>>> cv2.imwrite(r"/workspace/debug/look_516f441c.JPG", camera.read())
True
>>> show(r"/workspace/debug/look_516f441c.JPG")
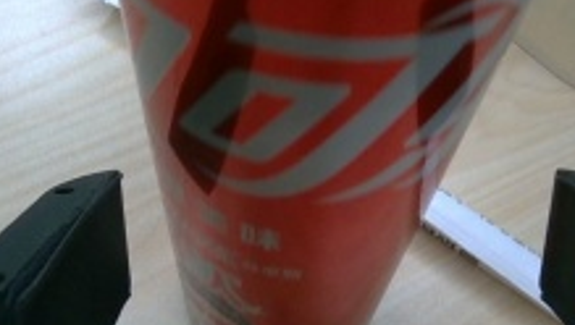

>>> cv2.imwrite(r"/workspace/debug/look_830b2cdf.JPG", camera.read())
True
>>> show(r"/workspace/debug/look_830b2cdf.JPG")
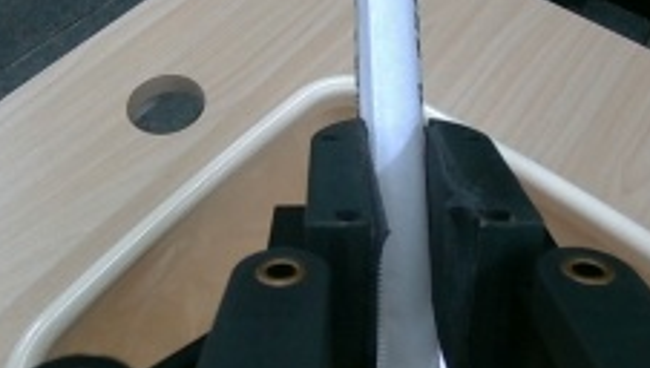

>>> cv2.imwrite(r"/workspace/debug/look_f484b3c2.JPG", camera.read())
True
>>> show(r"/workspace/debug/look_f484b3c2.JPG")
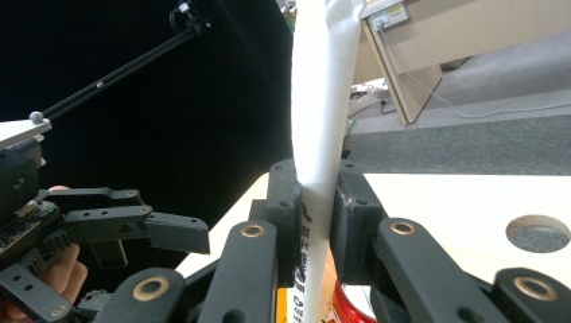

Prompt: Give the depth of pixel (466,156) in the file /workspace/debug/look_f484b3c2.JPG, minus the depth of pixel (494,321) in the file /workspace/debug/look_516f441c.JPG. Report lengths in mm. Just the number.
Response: 1154

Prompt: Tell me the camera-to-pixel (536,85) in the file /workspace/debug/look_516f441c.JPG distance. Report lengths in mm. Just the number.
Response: 233

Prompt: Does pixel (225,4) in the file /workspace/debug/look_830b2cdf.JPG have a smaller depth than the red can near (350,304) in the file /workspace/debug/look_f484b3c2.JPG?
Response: no

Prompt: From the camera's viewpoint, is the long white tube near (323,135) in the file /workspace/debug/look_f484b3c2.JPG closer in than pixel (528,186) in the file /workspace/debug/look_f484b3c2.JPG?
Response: yes

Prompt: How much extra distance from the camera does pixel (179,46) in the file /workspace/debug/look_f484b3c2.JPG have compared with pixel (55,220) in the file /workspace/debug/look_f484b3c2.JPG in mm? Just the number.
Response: 913

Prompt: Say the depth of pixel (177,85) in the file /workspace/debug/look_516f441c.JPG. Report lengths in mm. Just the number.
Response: 73

